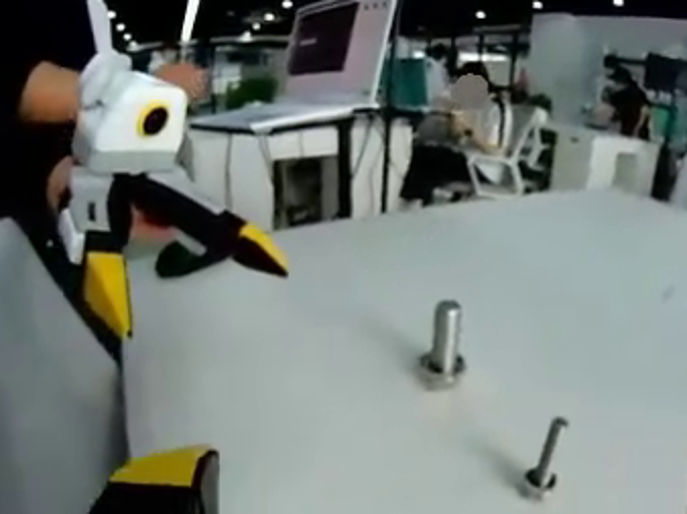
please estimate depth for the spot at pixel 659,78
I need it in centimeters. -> About 286.2 cm.
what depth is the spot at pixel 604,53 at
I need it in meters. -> About 3.659 m.
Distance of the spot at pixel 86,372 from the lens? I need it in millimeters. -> About 317 mm.
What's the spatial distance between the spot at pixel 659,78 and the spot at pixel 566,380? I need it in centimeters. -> About 403.9 cm.
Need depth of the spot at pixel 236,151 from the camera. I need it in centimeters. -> About 147.1 cm.
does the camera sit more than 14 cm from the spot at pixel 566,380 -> Yes.
